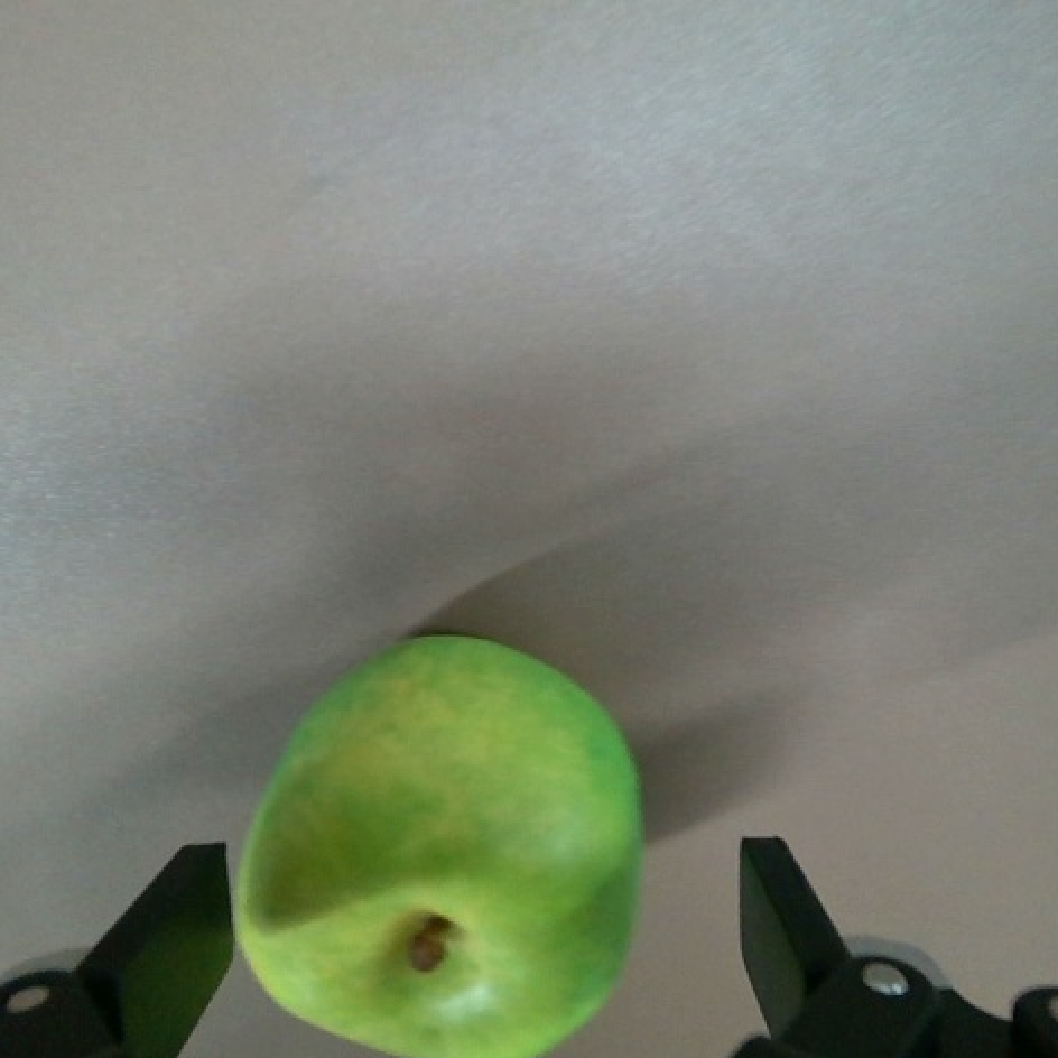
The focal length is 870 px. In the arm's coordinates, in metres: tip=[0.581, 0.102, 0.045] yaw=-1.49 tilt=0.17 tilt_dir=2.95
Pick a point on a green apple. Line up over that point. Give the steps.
Green apple: at (444, 848)
Going straight down, the gripper lands at: (486, 857)
Offset right in the picture ≈ -0.005 m
Offset up in the picture ≈ 0.014 m
Picture right, in the arm's axes = (cos(yaw), sin(yaw)) = (cos(-1.49), sin(-1.49)) = (0.081, -0.997)
Picture up, in the arm's axes = (-sin(yaw), cos(yaw)) = (0.997, 0.081)
Move = offset right · picture right + offset up · picture up = -0.005 · (0.081, -0.997) + 0.014 · (0.997, 0.081) = (0.014, 0.006) m
Target = tip + move = (0.581, 0.102) + (0.014, 0.006) = (0.595, 0.108) m
Distance to move = √(0.014² + 0.006²) = 0.015 m
Lined up already (within 0.02 m)? 0.015 < 0.02, so yes
